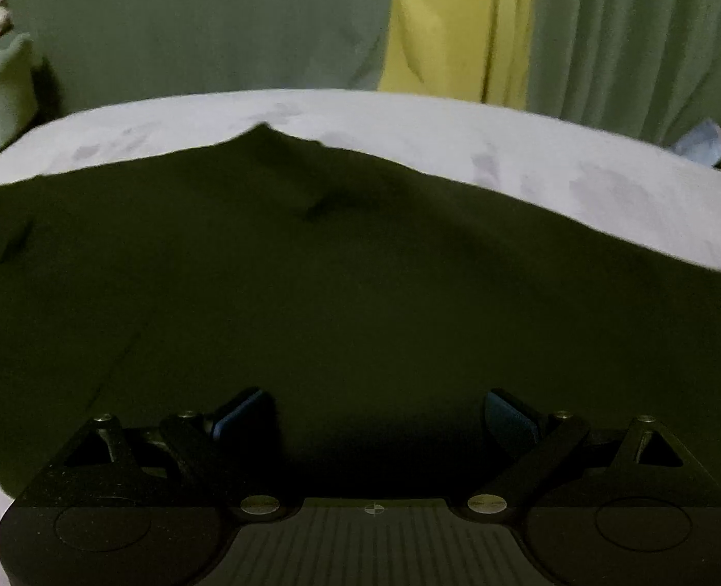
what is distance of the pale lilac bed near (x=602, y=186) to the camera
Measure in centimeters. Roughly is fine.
That's 28 cm.
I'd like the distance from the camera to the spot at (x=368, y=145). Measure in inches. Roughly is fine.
I'd estimate 12 in.
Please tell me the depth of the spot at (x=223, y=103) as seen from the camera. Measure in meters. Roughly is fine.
That's 0.39 m.
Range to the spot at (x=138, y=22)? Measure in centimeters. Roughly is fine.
Around 84 cm.
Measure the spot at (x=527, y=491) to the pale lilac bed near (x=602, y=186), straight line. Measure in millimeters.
About 315 mm, straight-line.
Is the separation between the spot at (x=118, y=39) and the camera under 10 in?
no
